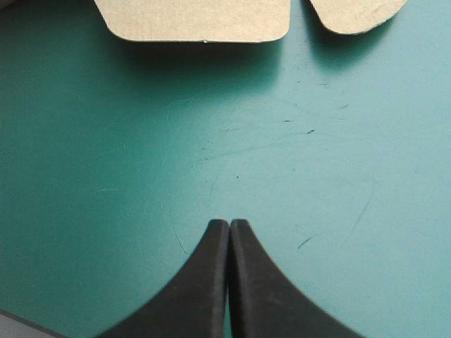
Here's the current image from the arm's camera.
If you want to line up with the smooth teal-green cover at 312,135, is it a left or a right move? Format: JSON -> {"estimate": "right"}
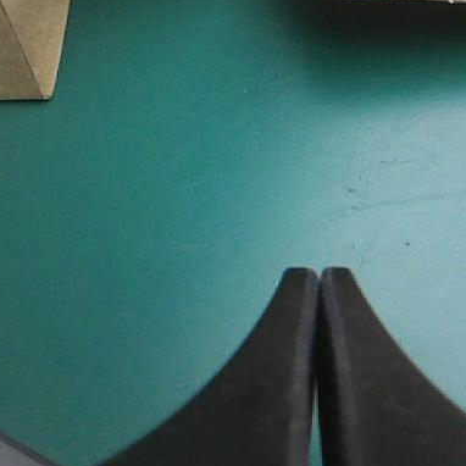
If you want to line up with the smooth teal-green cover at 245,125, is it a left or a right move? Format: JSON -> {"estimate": "left"}
